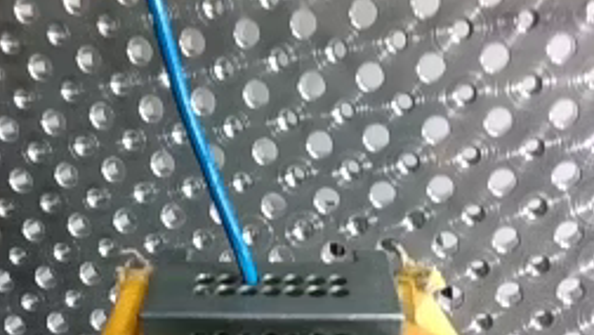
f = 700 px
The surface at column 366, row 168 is 0 centimetres above the tabletop.
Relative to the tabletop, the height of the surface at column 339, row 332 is 14 centimetres.
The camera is 24 centimetres above the tabletop.
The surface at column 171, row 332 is 15 centimetres above the tabletop.
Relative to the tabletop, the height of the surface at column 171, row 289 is 14 centimetres.
